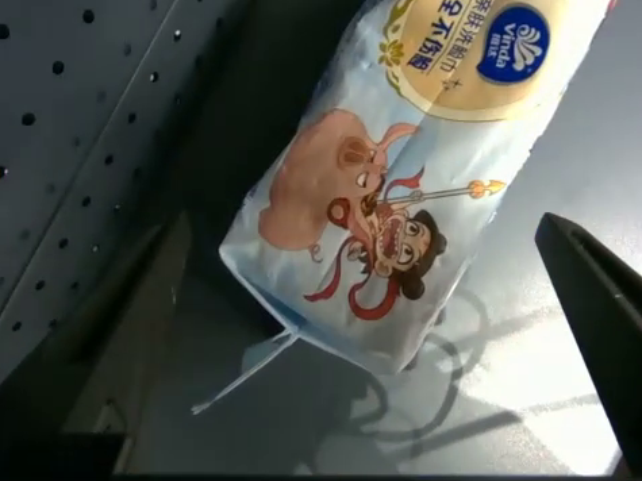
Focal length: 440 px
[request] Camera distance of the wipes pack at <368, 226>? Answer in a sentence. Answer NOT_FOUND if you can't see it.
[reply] In camera coordinates, the wipes pack at <368, 226> has a depth of 13.1 cm.
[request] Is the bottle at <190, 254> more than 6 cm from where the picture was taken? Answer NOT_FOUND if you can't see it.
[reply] NOT_FOUND
